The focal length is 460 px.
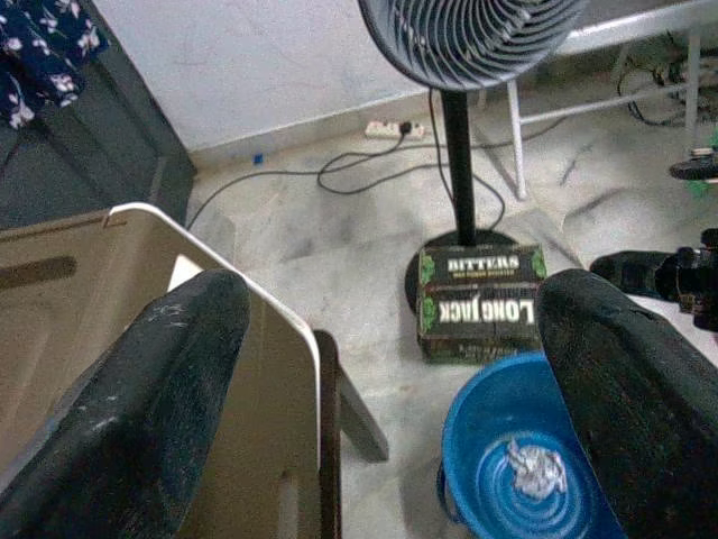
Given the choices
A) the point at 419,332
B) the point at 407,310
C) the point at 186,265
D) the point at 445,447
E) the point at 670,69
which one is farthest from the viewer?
the point at 670,69

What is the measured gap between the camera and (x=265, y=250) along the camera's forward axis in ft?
3.79

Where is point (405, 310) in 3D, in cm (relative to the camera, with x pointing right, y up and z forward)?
(9.2, -8.8, 98.0)

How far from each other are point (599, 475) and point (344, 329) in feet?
3.00

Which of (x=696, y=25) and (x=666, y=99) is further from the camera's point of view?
(x=666, y=99)

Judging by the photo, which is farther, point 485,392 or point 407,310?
point 407,310

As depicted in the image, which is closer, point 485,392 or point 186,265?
point 186,265

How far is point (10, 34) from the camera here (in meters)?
0.66

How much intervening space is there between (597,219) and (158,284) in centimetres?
99.7

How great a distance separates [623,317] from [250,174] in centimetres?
134.8

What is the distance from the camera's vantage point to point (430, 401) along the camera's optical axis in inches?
34.03

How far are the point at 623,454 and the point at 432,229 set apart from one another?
3.382 feet

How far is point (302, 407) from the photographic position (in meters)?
0.34

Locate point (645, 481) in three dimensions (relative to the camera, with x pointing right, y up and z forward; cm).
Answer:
(4.1, -3.0, 6.5)

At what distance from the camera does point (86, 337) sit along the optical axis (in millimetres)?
213

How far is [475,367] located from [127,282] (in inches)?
29.65

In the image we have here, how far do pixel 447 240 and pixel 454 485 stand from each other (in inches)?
22.21

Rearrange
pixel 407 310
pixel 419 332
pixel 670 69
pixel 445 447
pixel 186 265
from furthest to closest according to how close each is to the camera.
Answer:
pixel 670 69 → pixel 407 310 → pixel 419 332 → pixel 445 447 → pixel 186 265

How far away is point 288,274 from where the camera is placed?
109.5cm

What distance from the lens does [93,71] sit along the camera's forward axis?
1.00 meters

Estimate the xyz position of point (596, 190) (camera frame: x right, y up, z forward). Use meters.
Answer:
(0.545, 0.184, 1.055)

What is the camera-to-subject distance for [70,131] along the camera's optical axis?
2.913ft

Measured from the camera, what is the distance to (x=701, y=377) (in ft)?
0.20
